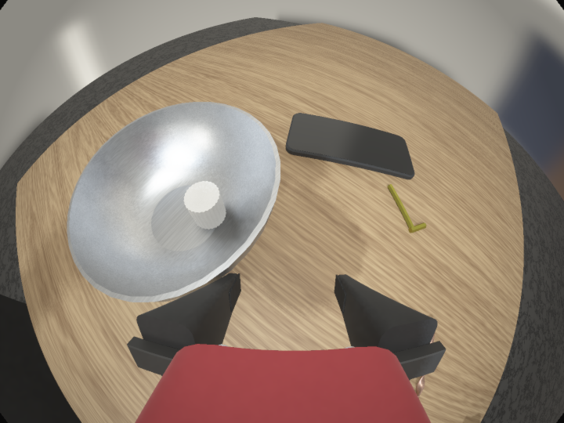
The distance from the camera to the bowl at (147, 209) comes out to 179 mm.
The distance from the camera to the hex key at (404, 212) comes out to 192 mm.
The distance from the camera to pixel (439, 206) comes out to 205 mm.
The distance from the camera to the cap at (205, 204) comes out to 152 mm.
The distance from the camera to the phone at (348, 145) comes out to 229 mm.
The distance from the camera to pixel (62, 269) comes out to 141 mm.
